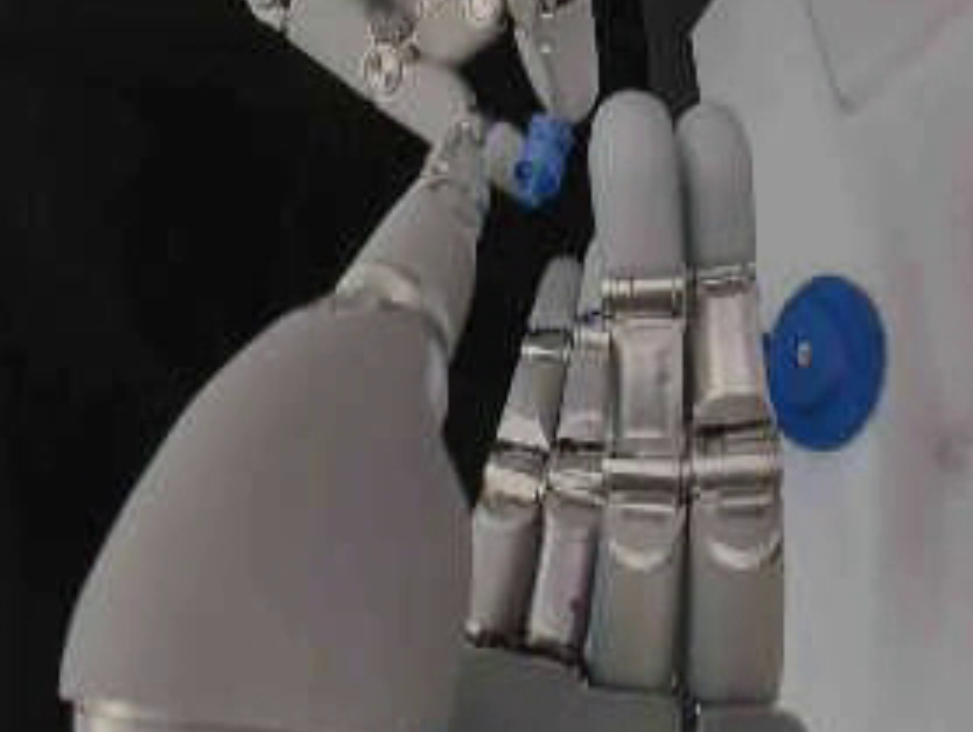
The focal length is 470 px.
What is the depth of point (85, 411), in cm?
58.9
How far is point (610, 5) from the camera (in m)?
0.773
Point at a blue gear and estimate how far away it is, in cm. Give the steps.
Location: (824, 358)
Endpoints: (824, 274), (824, 450)
Apparent span = 450 − 274 = 176 px
Physical span ≈ 6.0 cm
Distance from the camera = focal length × physical span ÷ apparent span = 470 × 6.0 ÷ 176 = 16.0 cm
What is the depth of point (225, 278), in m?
0.631
